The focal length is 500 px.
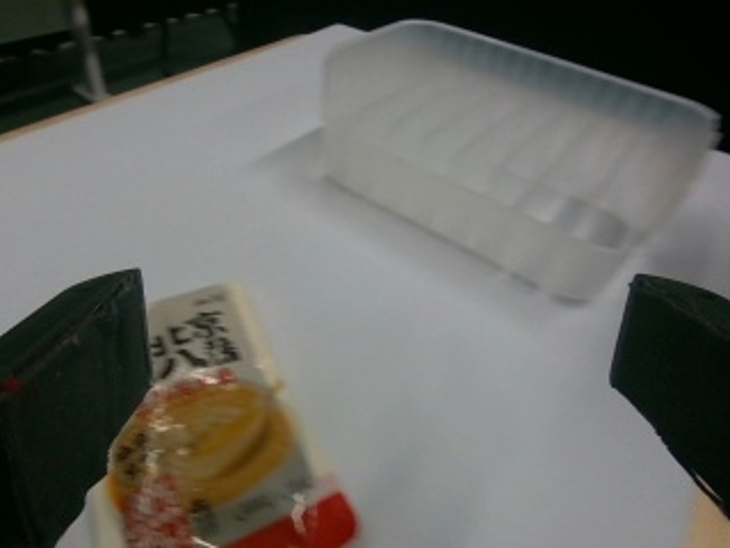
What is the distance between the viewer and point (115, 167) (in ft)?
1.197

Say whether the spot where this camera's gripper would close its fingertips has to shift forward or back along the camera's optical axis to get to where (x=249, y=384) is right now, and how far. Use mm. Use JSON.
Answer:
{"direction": "forward", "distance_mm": 112}

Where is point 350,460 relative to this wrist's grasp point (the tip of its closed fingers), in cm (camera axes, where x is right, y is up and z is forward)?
(-1.0, -7.7, 11.1)

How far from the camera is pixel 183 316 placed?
0.248 meters

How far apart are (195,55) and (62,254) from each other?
2.130 meters

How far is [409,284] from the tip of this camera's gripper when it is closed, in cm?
20.1

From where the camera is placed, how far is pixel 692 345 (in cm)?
7.6

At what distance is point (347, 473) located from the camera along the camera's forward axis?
22.1cm

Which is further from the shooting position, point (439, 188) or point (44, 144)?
point (44, 144)

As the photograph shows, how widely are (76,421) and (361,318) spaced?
0.227 metres

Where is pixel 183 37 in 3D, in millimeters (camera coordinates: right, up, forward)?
(-850, 1106, 2262)

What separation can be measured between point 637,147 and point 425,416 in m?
0.256

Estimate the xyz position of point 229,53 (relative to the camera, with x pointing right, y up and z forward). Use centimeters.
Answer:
(-60.7, 98.2, 217.1)

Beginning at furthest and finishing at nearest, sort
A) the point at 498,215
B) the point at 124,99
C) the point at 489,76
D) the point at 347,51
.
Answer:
the point at 124,99
the point at 489,76
the point at 347,51
the point at 498,215

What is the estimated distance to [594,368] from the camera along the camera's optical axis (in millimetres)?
283

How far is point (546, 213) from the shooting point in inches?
15.08

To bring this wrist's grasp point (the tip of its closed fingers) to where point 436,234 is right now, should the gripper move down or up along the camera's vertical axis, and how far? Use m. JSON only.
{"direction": "up", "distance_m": 0.035}

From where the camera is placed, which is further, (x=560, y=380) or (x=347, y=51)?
(x=347, y=51)

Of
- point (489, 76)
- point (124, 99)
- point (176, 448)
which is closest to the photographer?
point (176, 448)

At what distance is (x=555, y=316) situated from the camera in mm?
309

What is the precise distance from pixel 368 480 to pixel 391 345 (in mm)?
77

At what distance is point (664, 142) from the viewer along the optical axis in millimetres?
349

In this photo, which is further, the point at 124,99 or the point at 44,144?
the point at 124,99

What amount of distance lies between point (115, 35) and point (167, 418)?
8.139 feet

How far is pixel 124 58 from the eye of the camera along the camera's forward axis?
203.9 cm

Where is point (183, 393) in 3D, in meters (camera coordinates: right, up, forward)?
(-0.081, -0.053, 0.215)

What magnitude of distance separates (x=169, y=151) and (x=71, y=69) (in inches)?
75.37
